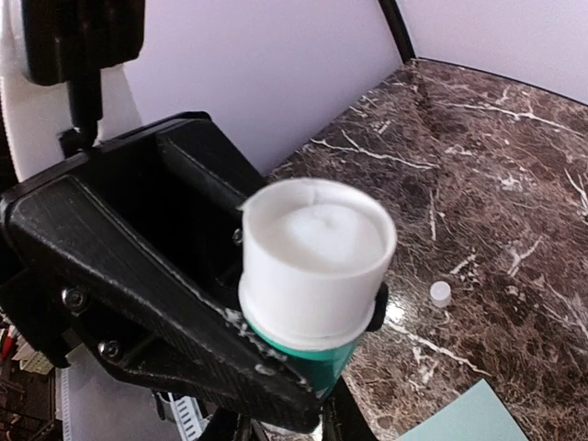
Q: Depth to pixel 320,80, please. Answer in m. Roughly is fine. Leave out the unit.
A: 0.64
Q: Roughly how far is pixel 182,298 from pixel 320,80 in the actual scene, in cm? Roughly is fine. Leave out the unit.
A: 68
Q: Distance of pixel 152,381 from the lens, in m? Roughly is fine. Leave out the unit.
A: 0.07
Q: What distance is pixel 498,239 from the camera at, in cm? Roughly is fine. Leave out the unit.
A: 33
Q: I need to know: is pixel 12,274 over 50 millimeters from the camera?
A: yes
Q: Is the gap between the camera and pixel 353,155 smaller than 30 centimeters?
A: no
